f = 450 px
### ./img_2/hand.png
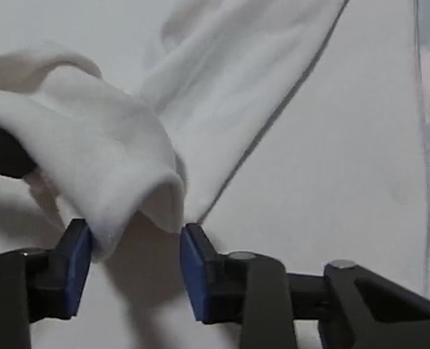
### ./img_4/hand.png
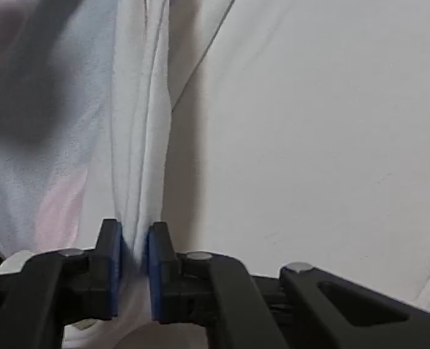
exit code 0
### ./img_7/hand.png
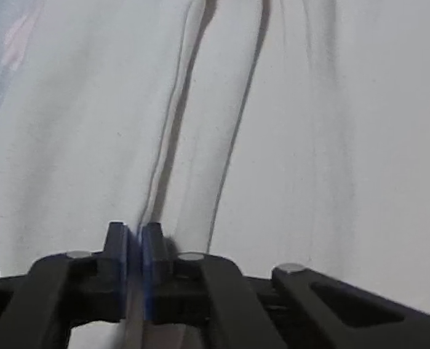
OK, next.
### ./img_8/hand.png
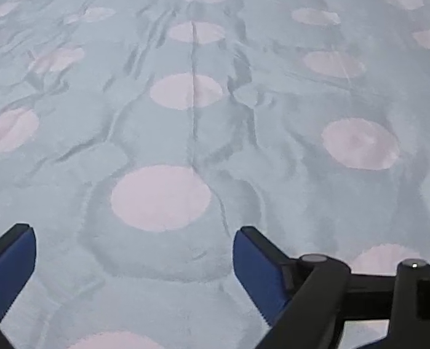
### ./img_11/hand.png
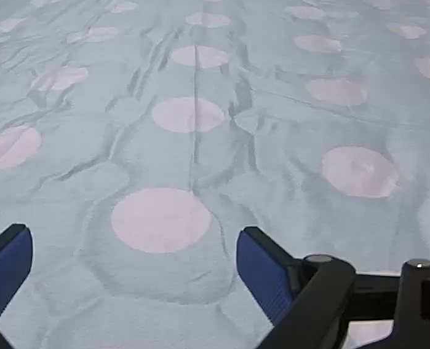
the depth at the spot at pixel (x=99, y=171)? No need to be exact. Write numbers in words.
Thirty-eight centimetres

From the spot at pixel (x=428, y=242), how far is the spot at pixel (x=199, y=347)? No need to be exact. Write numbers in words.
Nineteen centimetres

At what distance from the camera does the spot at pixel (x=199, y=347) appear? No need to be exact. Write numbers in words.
Twenty-five centimetres

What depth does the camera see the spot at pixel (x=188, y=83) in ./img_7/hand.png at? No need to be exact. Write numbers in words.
Eighteen centimetres

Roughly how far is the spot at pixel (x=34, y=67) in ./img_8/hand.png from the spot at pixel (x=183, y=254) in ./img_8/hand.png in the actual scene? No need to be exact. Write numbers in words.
Thirty-three centimetres

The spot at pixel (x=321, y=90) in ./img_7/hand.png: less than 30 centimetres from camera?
Yes

